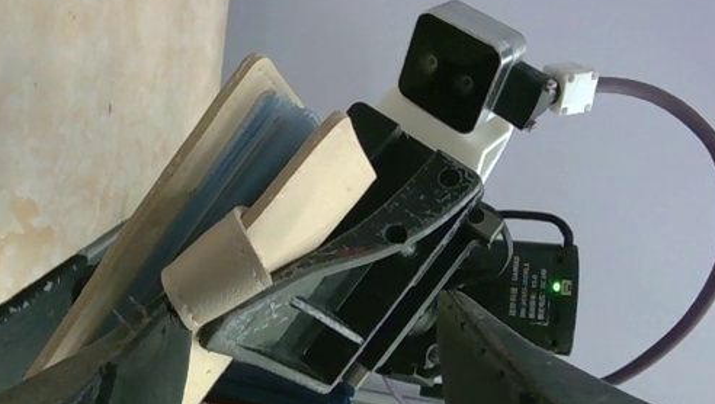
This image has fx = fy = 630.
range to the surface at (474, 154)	26.8cm
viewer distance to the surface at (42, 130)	31.3cm
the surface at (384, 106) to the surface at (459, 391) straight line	17.5cm
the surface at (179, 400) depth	13.2cm
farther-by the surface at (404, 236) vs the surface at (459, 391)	9.9cm
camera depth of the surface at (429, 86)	27.2cm
